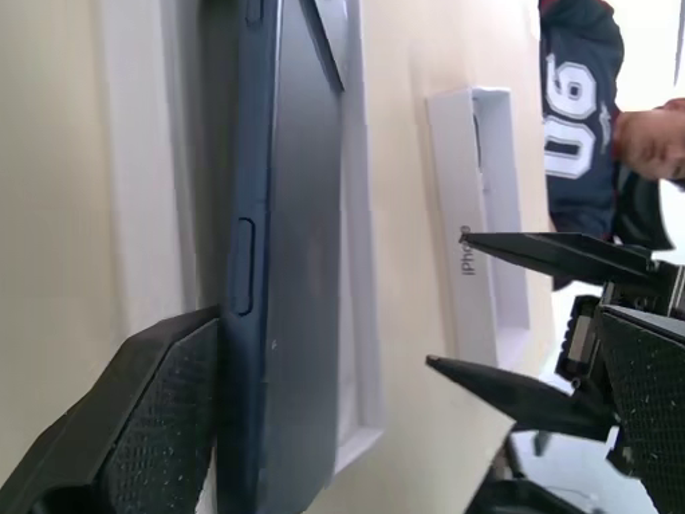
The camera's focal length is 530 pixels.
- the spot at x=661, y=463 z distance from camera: 7.5 centimeters
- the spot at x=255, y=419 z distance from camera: 8.8 centimeters
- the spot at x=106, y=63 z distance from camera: 13.2 centimeters
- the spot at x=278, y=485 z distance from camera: 9.6 centimeters
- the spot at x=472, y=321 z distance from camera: 33.0 centimeters
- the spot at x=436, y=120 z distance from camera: 31.5 centimeters
